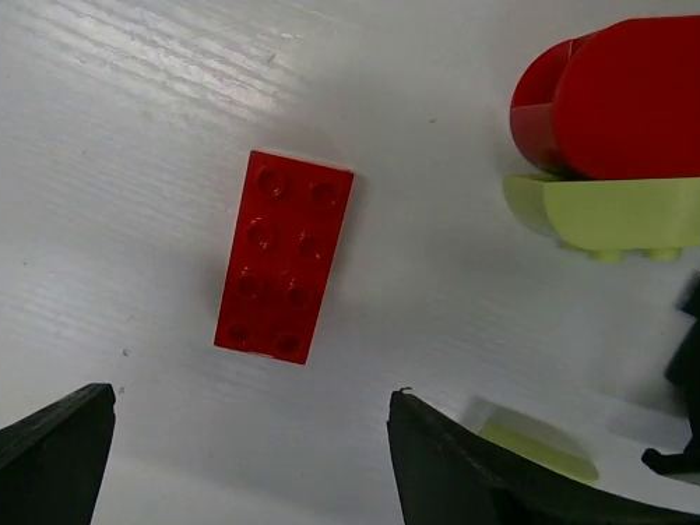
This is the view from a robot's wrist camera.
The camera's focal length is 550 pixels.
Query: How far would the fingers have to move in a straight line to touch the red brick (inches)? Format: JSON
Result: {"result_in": 1.9}
